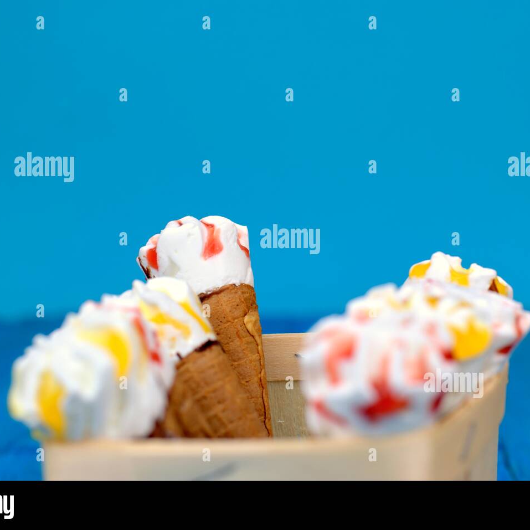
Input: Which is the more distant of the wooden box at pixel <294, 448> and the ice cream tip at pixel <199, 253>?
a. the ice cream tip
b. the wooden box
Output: a
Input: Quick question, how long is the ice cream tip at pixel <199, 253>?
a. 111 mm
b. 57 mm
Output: b
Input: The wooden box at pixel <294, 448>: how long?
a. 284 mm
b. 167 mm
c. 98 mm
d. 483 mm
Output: b
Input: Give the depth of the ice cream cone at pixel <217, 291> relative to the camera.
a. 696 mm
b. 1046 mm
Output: a
